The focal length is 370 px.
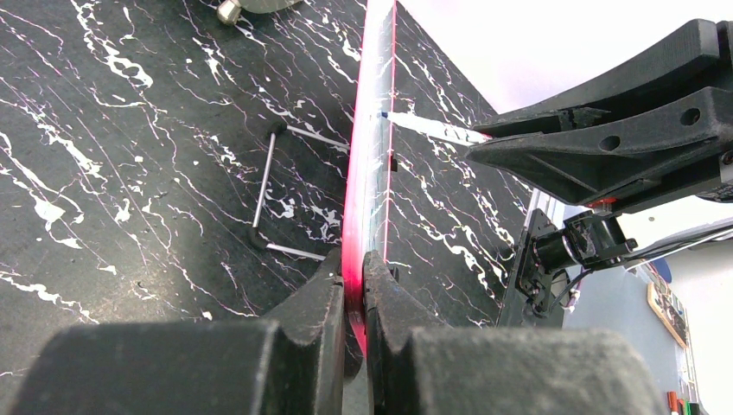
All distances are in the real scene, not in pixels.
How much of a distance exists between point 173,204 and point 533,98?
70.5cm

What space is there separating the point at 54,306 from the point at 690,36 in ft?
1.328

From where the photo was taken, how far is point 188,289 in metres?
0.314

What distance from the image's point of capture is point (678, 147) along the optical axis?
16.8cm

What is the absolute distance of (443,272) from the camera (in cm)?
49.8

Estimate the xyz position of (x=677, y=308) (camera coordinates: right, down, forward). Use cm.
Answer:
(78.0, 23.9, 90.5)

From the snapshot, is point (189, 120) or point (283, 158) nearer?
point (189, 120)

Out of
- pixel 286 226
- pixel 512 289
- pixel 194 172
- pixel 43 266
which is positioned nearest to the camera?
pixel 43 266

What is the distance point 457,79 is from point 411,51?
0.386 feet

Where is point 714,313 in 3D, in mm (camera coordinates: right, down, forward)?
(932, 269, 969)

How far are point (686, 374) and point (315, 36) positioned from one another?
1.026 metres

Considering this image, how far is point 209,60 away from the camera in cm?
41.5

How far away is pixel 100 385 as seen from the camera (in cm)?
3.0

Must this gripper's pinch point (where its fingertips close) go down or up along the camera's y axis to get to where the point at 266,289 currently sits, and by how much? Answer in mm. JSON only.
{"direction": "down", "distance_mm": 56}

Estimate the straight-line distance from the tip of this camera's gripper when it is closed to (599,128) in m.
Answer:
0.147

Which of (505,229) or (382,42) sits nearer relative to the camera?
(382,42)

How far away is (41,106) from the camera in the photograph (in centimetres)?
30.4

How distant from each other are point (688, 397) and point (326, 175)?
0.903 meters

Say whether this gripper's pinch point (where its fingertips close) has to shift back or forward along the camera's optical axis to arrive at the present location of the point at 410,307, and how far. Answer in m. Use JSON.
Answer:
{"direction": "back", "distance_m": 0.063}

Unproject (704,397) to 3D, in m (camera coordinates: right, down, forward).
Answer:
(0.771, 0.416, 0.827)

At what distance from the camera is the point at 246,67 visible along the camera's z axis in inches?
17.36

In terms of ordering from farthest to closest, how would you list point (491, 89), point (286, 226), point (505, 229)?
point (491, 89)
point (505, 229)
point (286, 226)

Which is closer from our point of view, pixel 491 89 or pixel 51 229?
pixel 51 229

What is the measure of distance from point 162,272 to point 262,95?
23.3 centimetres

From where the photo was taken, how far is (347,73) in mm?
543

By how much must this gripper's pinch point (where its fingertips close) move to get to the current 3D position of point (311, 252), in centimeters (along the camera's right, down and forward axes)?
(-4.9, 2.6, 24.7)

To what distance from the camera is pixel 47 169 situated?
29.0cm
